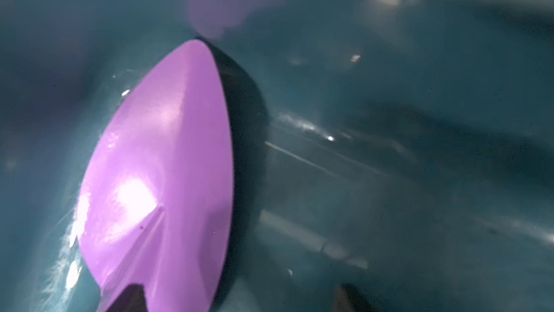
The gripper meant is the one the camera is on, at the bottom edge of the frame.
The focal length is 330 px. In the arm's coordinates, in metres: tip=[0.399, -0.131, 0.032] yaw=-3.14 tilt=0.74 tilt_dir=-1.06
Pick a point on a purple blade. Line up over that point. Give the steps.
Purple blade: at (160, 243)
Where the gripper would land: (256, 283)
Error right in the picture ≈ -0.026 m
Error up in the picture ≈ 0.013 m
Picture right, in the arm's axes = (cos(yaw), sin(yaw)) = (cos(-3.14), sin(-3.14)) = (-1.000, -0.002)
Picture up, in the arm's axes = (-sin(yaw), cos(yaw)) = (0.002, -1.000)
Move = error right × picture right + error up × picture up = -0.026 × (-1.000, -0.002) + 0.013 × (0.002, -1.000) = (0.026, -0.013) m
Goal = tip + move = (0.399, -0.131) + (0.026, -0.013) = (0.425, -0.144) m
Distance to move = √(0.026² + (-0.013)²) = 0.029 m
Already lined up (within 0.02 m)? 0.029 ≥ 0.02, so no
